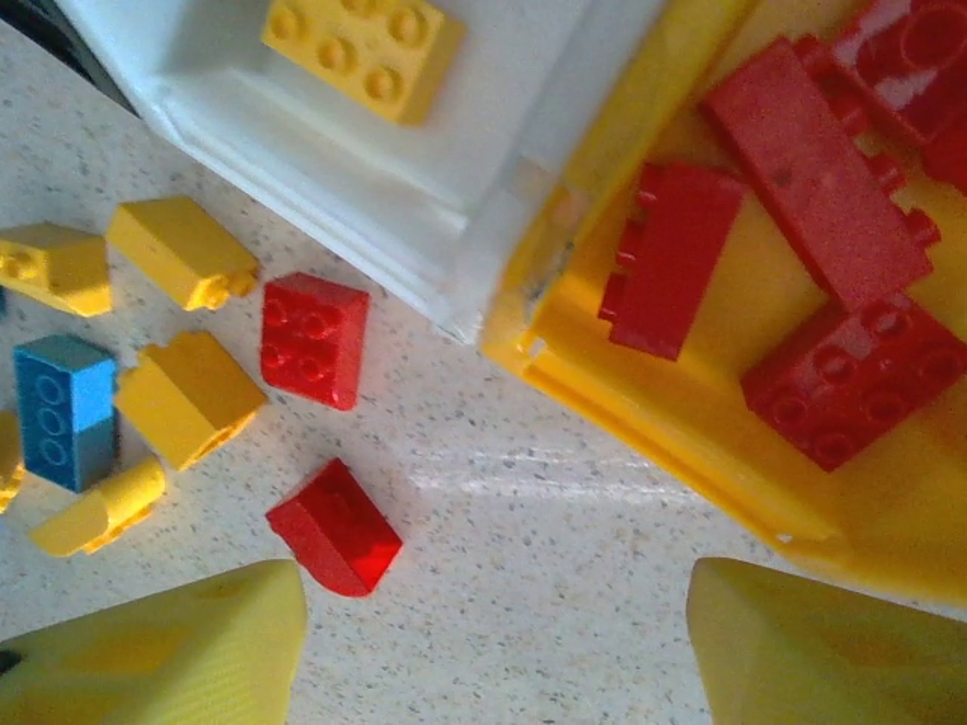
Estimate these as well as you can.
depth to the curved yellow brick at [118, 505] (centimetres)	25
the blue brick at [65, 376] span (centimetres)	7
